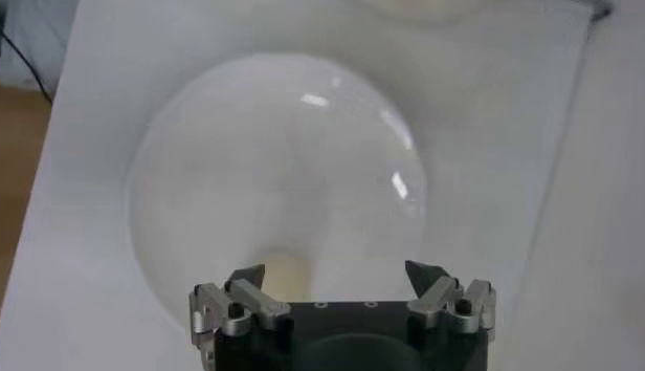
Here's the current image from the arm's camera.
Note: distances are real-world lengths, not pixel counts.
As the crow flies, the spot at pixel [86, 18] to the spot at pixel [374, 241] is 363 millimetres.
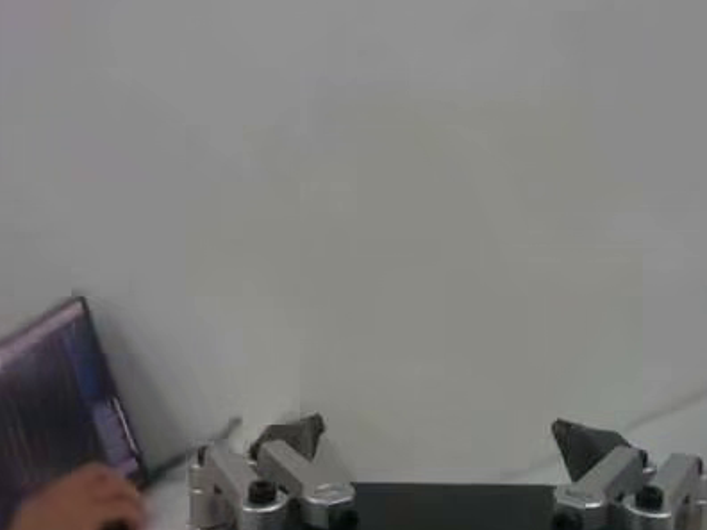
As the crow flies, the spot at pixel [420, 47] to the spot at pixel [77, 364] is 563 millimetres.
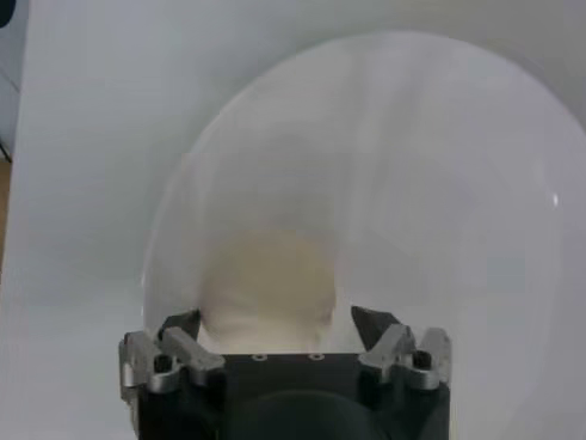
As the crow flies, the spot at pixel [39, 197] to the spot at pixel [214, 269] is 108 millimetres.
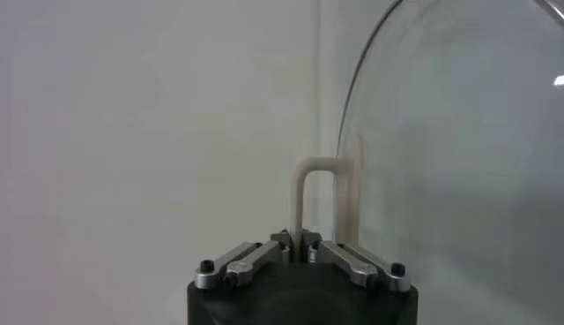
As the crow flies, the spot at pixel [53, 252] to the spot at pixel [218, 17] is 538 millimetres.
